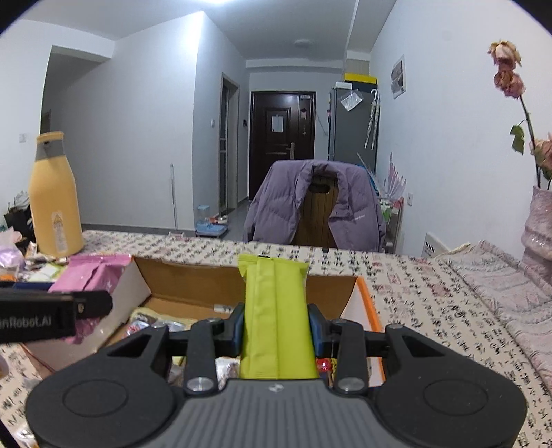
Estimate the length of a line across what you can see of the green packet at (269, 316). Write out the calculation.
Actual size ~ 3.0 cm
Edge pixels: (244, 317), (308, 316)
Apparent size = sqrt((308 - 244)**2 + (317 - 316)**2) = 64 px
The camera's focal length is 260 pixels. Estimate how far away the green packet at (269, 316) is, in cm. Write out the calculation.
Depth = focal length * actual size / apparent size = 260 * 3.0 / 64 = 12.2 cm
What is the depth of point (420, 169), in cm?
146.3
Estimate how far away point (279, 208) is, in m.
1.103
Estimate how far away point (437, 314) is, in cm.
34.1
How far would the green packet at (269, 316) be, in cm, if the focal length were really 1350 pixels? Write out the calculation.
Depth = focal length * actual size / apparent size = 1350 * 3.0 / 64 = 63.3 cm
